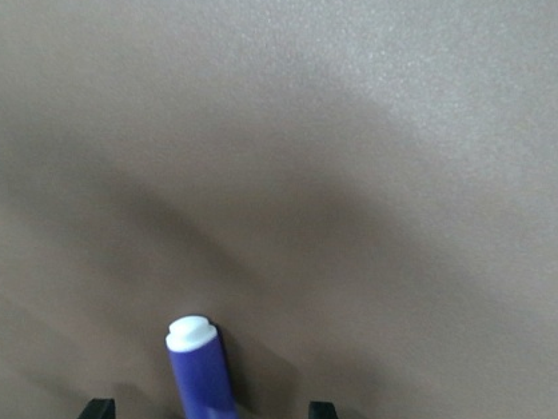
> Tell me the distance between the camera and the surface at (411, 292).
roughly 15.1 centimetres
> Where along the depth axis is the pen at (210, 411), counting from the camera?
roughly 15.2 centimetres
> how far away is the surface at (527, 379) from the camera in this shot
roughly 15.4 centimetres
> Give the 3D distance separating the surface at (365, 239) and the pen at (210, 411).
roughly 6.9 centimetres
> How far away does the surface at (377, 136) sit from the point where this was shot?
roughly 14.3 centimetres
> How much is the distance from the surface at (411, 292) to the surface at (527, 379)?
roughly 4.4 centimetres
